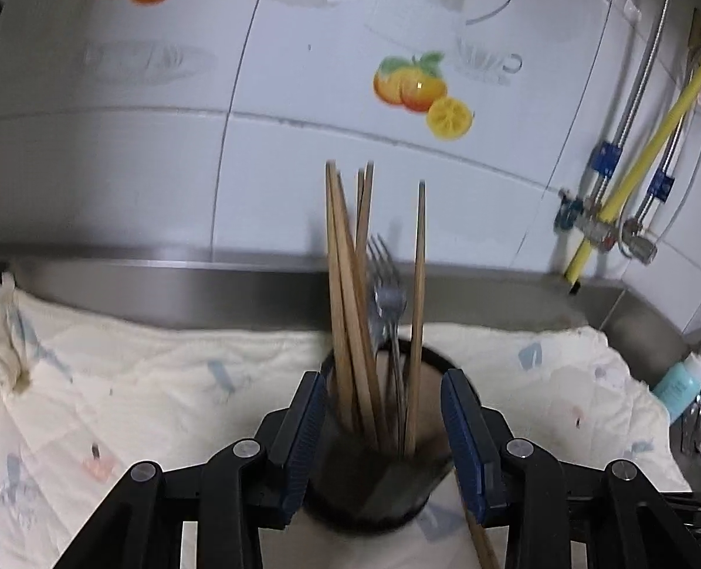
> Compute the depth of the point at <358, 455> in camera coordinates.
about 17.2 centimeters
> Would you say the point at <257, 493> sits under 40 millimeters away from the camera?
no
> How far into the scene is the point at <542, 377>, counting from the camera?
about 40.7 centimeters
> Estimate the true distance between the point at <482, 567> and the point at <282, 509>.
about 24.0 centimeters
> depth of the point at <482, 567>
about 19.8 centimeters
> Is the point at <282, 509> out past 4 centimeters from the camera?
yes
